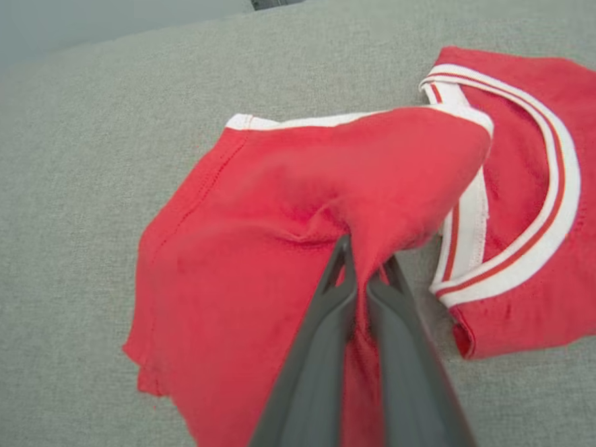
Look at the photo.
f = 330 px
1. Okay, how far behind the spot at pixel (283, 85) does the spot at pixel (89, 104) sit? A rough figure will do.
Approximately 6 centimeters
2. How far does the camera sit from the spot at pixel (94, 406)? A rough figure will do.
Approximately 22 centimeters
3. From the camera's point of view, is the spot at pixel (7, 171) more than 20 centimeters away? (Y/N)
Y
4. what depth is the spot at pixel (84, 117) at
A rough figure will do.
Approximately 33 centimeters
